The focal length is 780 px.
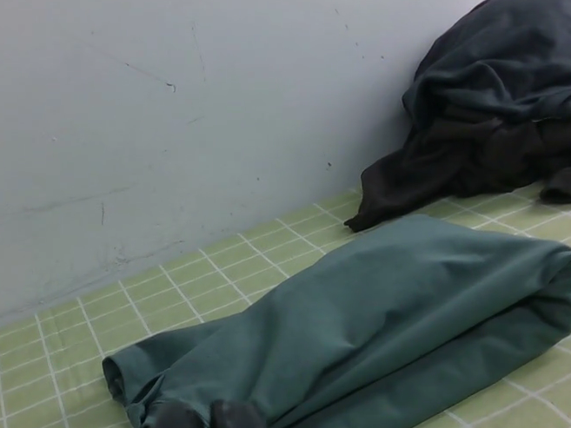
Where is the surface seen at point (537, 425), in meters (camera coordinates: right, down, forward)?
(0.156, 0.133, 0.507)

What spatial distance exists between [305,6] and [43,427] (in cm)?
48.0

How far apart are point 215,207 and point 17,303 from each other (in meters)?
0.236

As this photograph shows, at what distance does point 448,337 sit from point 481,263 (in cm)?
6.3

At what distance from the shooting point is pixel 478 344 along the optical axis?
0.550 meters

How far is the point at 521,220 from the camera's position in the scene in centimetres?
75.9

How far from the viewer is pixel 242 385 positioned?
526 millimetres

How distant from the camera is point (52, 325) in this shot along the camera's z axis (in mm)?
792

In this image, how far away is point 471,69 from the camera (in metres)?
0.787

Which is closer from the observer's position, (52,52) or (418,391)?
(418,391)

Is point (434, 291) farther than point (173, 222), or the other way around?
point (173, 222)

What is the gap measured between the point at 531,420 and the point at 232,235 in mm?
435

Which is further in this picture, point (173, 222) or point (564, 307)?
point (173, 222)

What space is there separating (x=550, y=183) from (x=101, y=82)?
0.432 meters

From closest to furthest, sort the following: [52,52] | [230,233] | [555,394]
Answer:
[555,394] → [52,52] → [230,233]

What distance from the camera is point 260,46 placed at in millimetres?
805

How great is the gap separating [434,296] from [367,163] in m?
0.367

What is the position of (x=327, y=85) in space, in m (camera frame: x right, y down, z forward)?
(0.043, -0.136, 0.856)

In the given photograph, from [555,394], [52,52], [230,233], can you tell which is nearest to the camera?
[555,394]

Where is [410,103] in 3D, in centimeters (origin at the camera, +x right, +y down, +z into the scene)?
(12.8, -11.4, 84.9)

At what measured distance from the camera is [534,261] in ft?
1.813

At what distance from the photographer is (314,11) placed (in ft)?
2.680

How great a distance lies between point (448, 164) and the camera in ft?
2.643
